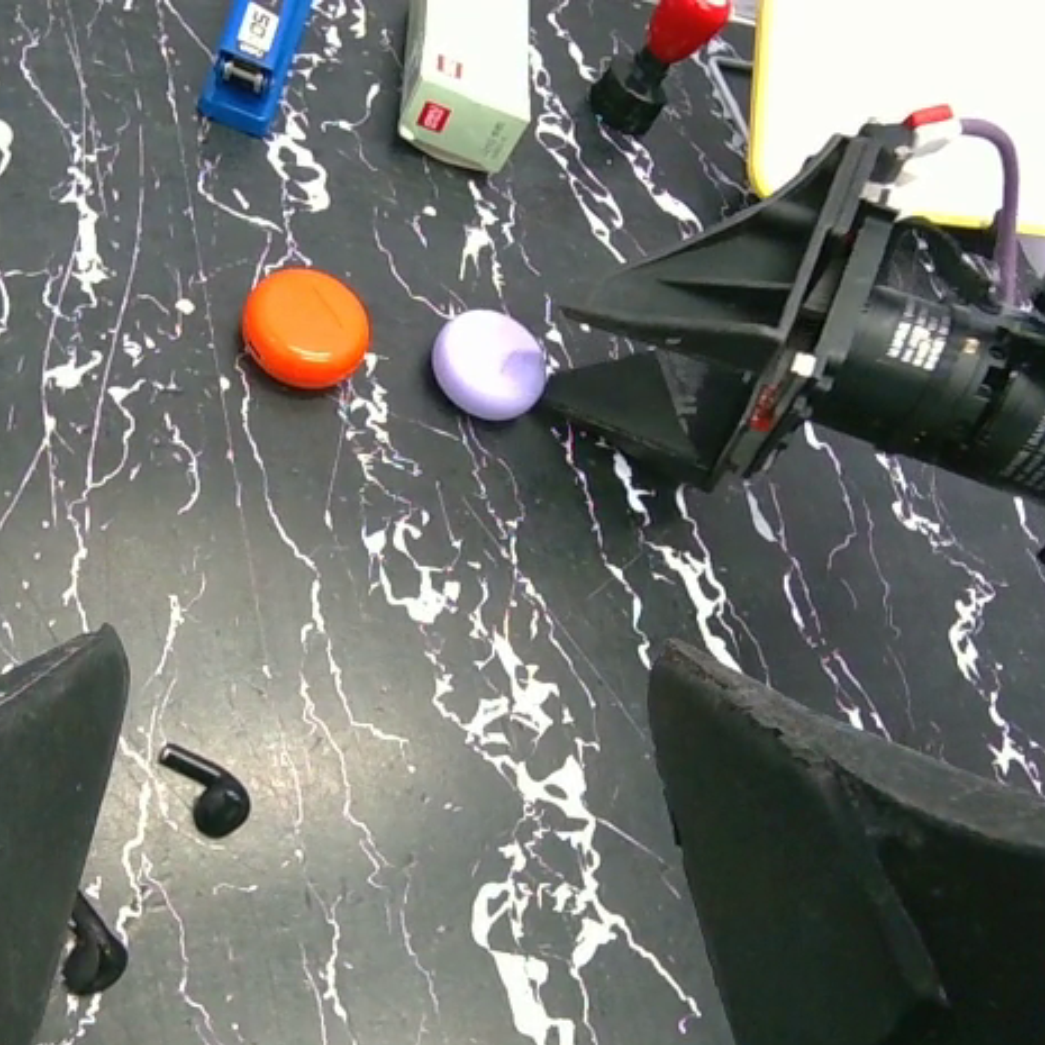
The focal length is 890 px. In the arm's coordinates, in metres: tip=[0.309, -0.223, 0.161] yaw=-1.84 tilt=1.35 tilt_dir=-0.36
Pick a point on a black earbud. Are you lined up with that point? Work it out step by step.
Black earbud: pixel (221, 807)
Spot straight below the gripper: (212, 798)
Gap right in the picture ≈ 0.003 m
Gap up in the picture ≈ -0.002 m
Picture right, in the arm's axes = (cos(yaw), sin(yaw)) = (cos(-1.84), sin(-1.84)) = (-0.266, -0.964)
Picture up, in the arm's axes = (-sin(yaw), cos(yaw)) = (0.964, -0.266)
Move = gap right × picture right + gap up × picture up = 0.003 × (-0.266, -0.964) + (-0.002) × (0.964, -0.266) = (-0.003, -0.002) m
Target = tip + move = (0.309, -0.223) + (-0.003, -0.002) = (0.306, -0.225) m
Distance to move = √((-0.003)² + (-0.002)²) = 0.004 m
Lined up (within 0.02 m)? 0.004 < 0.02, so yes
